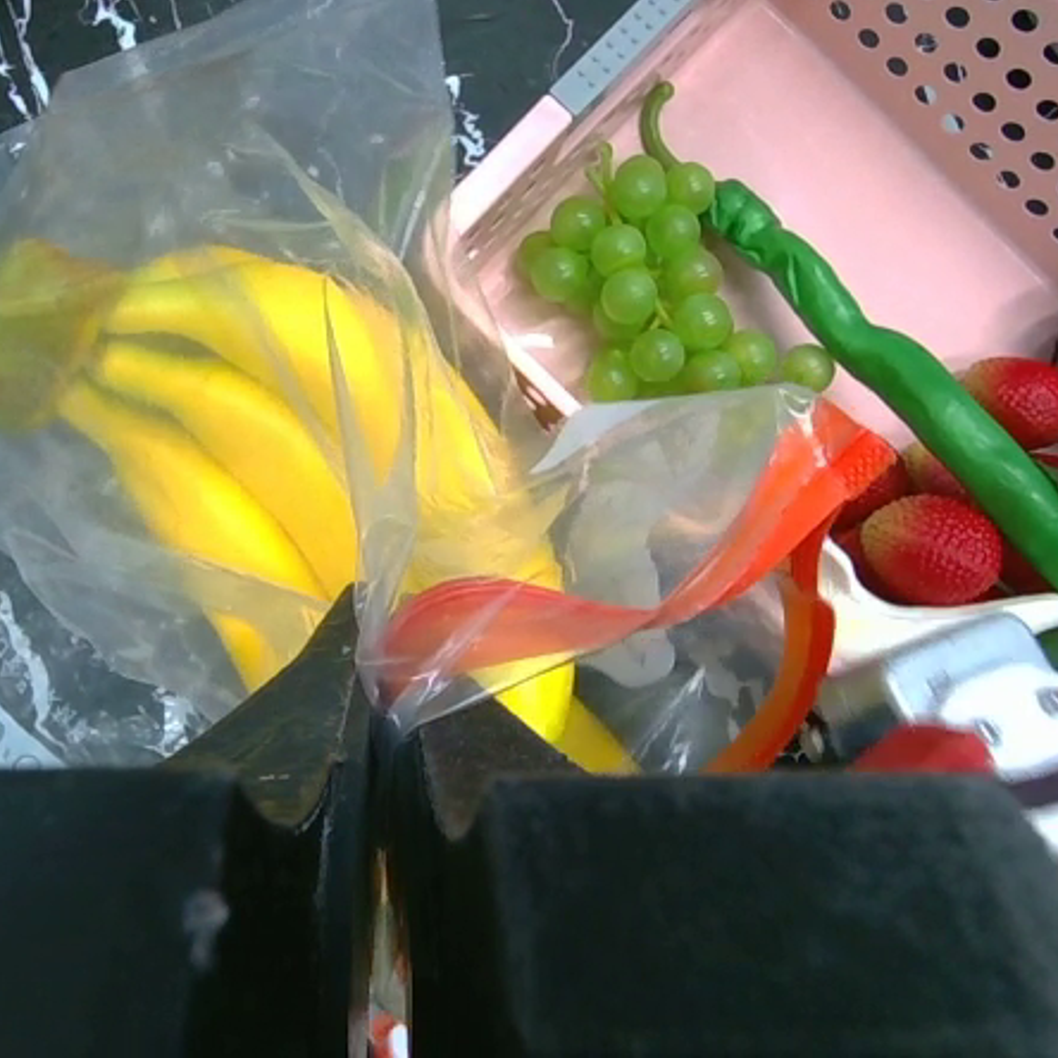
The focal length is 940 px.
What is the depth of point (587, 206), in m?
0.317
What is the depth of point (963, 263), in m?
0.362
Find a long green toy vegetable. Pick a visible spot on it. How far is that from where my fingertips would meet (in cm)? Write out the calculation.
Where the fingertips would meet: pixel (383, 611), depth ≈ 14.9 cm
Long green toy vegetable: pixel (885, 361), depth ≈ 30.2 cm
Ahead = object depth - fingertip depth = 30.2 - 14.9 = 15.3 cm
Right of the fingertips ≈ 16.1 cm
Down from the fingertips ≈ -6.2 cm
Distance = √(ahead² + right² + down²) = √(15.3² + 16.1² + (-6.2)²) = 23.1 cm
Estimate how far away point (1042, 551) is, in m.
0.276
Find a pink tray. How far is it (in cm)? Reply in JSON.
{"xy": [944, 117], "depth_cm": 35.0}
